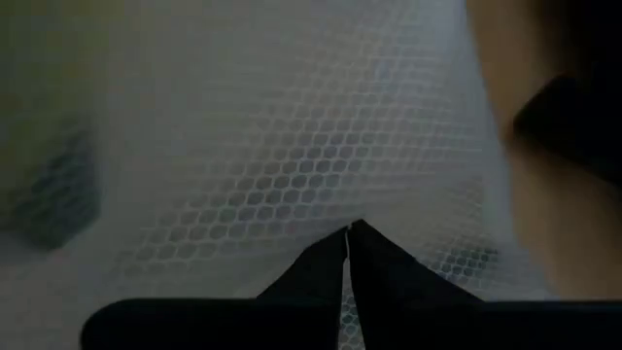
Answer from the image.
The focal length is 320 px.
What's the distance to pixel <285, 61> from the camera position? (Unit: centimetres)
10.2
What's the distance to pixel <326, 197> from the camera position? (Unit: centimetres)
10.7
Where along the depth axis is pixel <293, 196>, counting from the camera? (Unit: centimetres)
10.6
